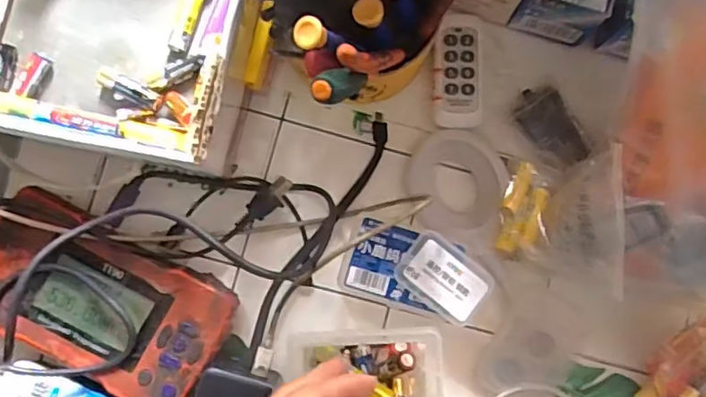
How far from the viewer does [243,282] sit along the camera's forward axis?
0.45 meters

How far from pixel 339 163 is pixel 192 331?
0.16 meters

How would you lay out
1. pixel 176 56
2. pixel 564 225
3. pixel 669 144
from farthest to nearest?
pixel 176 56
pixel 564 225
pixel 669 144

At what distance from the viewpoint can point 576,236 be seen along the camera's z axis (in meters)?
0.40

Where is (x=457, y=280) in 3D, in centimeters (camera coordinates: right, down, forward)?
(7.2, 5.7, 40.3)

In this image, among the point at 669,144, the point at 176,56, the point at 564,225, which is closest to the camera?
the point at 669,144

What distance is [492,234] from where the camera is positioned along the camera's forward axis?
445mm

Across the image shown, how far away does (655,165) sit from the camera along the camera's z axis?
1.197 feet

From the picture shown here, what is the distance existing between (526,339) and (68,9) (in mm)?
420

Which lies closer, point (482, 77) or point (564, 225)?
point (564, 225)

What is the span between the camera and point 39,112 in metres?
0.43

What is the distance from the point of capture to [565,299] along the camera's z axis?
1.469 ft

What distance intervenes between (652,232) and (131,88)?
1.218 feet

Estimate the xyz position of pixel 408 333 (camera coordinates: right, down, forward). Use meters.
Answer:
(0.035, 0.085, 0.368)

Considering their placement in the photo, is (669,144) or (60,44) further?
(60,44)

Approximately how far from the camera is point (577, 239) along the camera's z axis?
39.7 cm

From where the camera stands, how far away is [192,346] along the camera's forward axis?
408 mm

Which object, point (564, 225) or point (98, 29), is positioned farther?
point (98, 29)

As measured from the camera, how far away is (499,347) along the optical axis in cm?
43.5

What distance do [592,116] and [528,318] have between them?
16.4cm

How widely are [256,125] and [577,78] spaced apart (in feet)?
0.84

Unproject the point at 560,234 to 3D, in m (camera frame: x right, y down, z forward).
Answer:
(0.147, 0.026, 0.409)

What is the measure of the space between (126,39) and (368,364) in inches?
11.90
